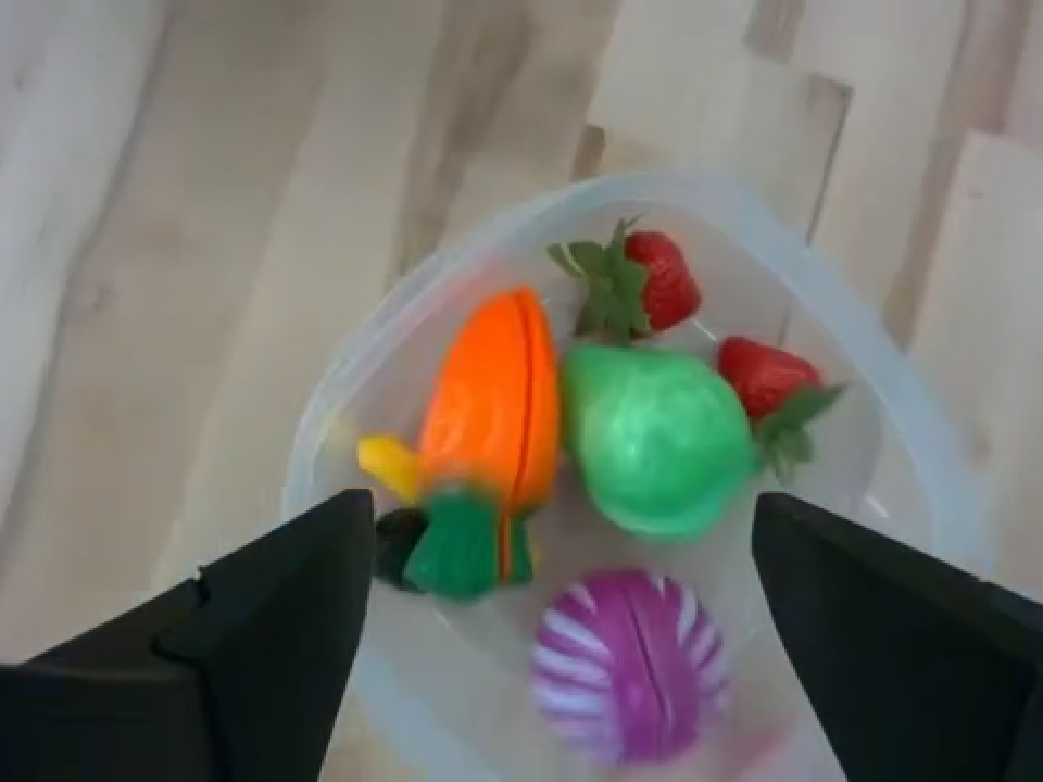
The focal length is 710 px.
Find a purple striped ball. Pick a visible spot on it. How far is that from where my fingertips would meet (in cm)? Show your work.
Where the fingertips would meet: at (569, 521), depth ≈ 11.0 cm
Purple striped ball: at (629, 667), depth ≈ 19.1 cm
Forward = object depth - fingertip depth = 19.1 - 11.0 = 8.1 cm
Right of the fingertips ≈ 2.4 cm
Down from the fingertips ≈ 5.4 cm
Straight-line distance = √(forward² + right² + down²) = √(8.1² + 2.4² + 5.4²) = 10.0 cm
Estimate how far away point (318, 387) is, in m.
0.238
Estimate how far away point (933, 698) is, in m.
0.069
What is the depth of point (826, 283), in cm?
25.5
